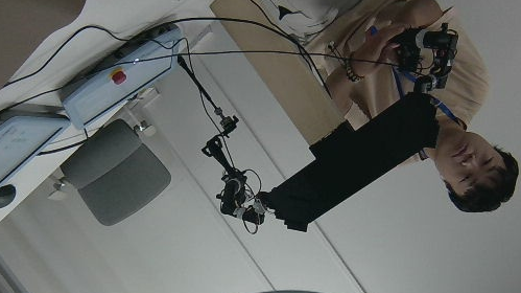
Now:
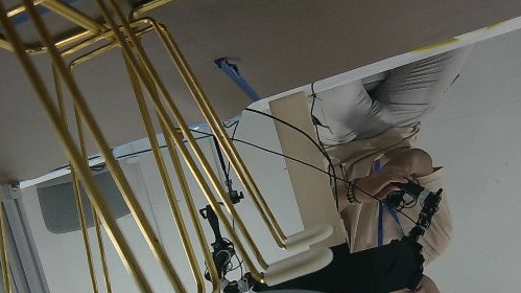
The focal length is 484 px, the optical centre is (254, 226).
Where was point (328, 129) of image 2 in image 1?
[301, 14]
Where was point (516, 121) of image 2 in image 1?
out of view
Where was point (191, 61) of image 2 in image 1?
out of view
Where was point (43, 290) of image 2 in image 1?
out of view
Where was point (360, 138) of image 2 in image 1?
[344, 11]
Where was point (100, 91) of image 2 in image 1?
out of view
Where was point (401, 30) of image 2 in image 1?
out of view
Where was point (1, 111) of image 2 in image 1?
out of view
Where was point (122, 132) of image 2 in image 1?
out of view
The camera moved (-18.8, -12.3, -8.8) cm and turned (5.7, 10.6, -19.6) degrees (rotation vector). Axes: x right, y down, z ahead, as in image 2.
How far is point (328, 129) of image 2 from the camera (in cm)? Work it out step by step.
Match in image 1: (301, 14)
Lens distortion: small
Corrected for the turn = (301, 14) rotated by (-5.7, -10.6, 19.6) degrees = (270, 82)
Shift in x = 270 − 328 = -58 px
Pixels from centre = 270 − 254 = 16 px
Depth = (focal length × move right − pixels from centre × move ahead) / shift = (484 × (-18.8) − 16 × (-8.8)) / (-58) = (-9099.2 − (-140.8)) / (-58) = -8958.4 / (-58) = 154.5 cm
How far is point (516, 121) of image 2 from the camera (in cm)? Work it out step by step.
Match in image 1: out of view, so can't triangulate
Depth by eye ≈ 231.8 cm
